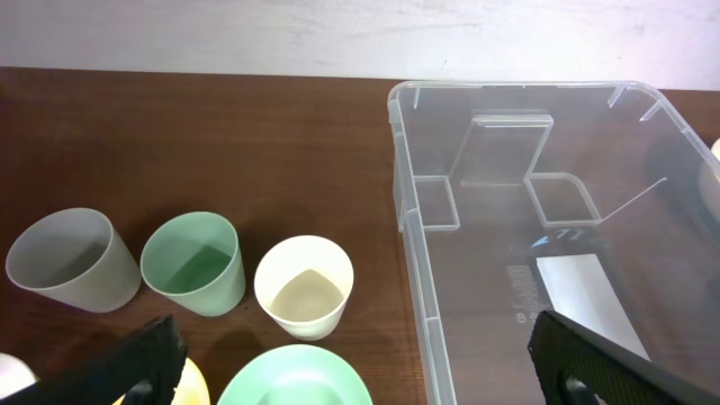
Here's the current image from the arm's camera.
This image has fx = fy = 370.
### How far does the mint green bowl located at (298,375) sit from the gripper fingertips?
25.2 cm

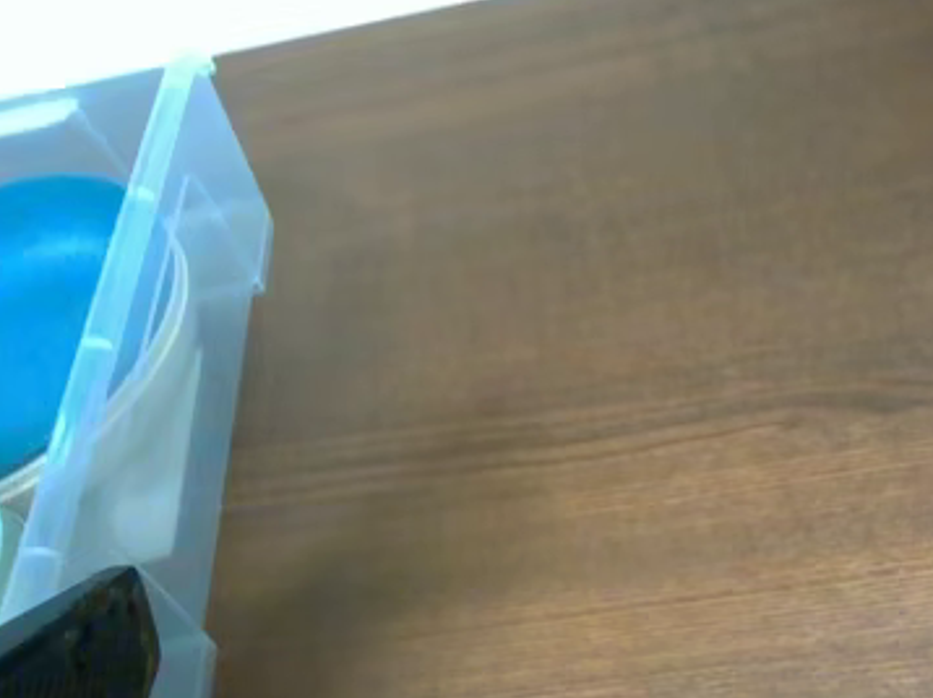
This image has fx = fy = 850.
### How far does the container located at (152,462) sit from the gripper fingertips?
36.5 cm

